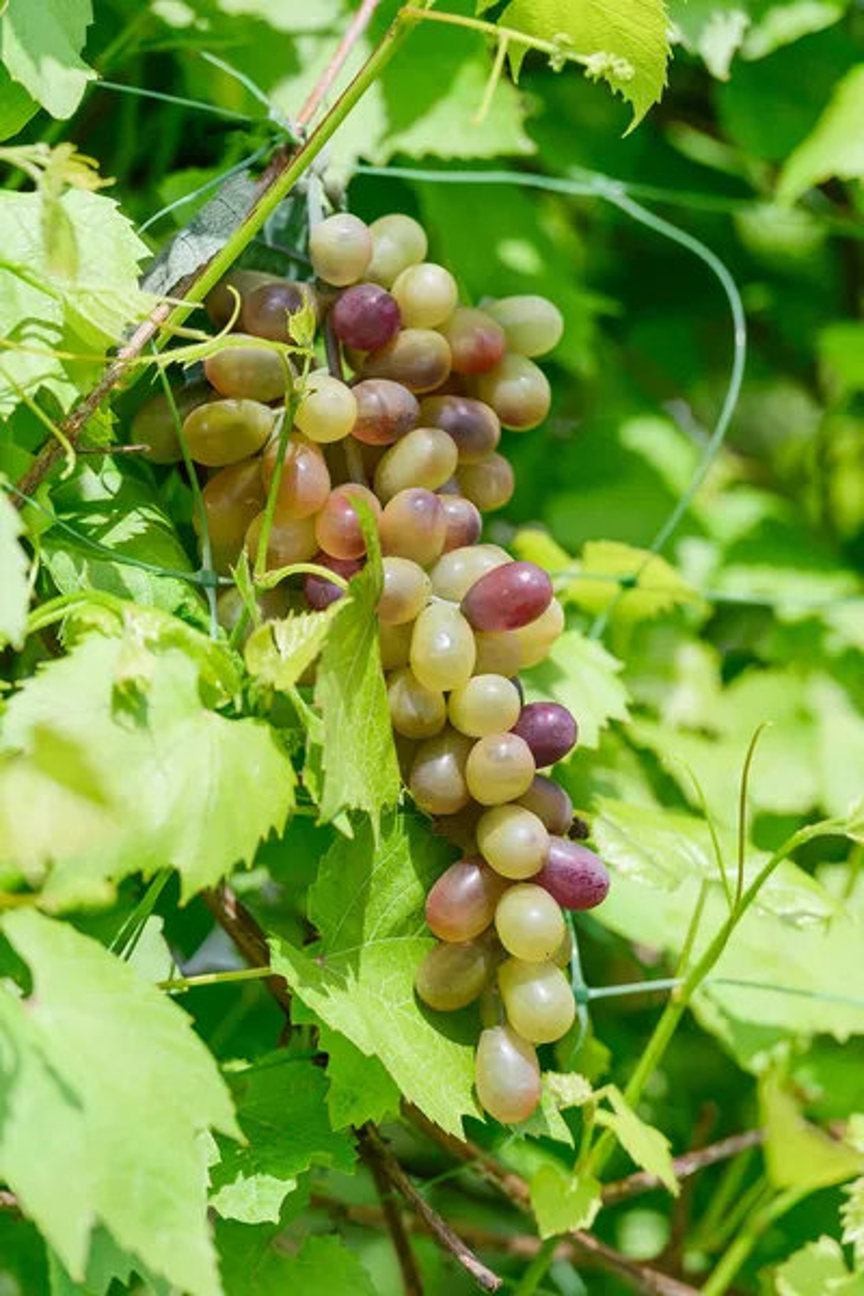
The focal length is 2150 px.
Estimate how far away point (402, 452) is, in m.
0.57
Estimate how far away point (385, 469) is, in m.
0.57
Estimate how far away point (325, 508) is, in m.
0.56
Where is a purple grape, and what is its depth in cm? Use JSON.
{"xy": [508, 597], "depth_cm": 54.7}
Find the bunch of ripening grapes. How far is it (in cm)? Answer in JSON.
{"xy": [426, 590], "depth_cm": 55.5}
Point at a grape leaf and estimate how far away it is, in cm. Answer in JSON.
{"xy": [383, 964], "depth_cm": 55.3}
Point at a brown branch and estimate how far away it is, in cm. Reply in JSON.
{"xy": [426, 1210], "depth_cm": 55.4}
